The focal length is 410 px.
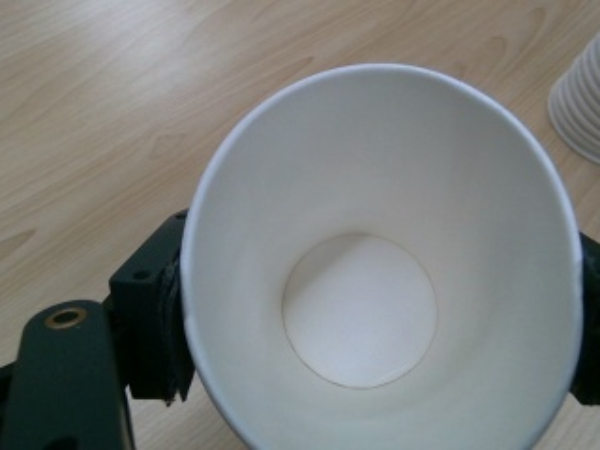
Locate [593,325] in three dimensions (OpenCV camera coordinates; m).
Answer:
(0.050, 0.017, 0.067)

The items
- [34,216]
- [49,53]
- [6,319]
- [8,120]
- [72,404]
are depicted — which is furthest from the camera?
[49,53]

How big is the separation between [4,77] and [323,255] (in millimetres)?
214

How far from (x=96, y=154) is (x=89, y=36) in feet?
0.280

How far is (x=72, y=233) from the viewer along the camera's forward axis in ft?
0.630

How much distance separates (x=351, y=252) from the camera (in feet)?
0.429

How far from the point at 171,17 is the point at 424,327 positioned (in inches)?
9.43

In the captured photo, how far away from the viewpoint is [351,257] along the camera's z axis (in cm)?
13.0

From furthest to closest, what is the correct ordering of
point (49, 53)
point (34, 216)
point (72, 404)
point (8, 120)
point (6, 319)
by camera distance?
point (49, 53) → point (8, 120) → point (34, 216) → point (6, 319) → point (72, 404)

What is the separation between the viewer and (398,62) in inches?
9.80

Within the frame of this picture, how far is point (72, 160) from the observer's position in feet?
0.683

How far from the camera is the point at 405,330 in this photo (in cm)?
11.7

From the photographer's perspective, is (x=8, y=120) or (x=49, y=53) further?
(x=49, y=53)

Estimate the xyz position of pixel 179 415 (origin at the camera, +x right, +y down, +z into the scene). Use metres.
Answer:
(-0.047, 0.075, 0.162)

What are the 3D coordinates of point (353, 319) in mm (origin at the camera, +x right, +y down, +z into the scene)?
(16, 29, 122)

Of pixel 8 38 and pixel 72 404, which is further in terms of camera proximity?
pixel 8 38

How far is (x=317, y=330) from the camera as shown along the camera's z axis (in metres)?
0.122

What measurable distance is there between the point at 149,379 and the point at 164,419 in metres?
0.106

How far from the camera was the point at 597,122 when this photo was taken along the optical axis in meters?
0.208

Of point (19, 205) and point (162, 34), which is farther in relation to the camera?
point (162, 34)

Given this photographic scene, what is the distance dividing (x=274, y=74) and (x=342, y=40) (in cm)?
5.2

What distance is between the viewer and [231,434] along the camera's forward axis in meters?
0.161

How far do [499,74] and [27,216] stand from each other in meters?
0.274
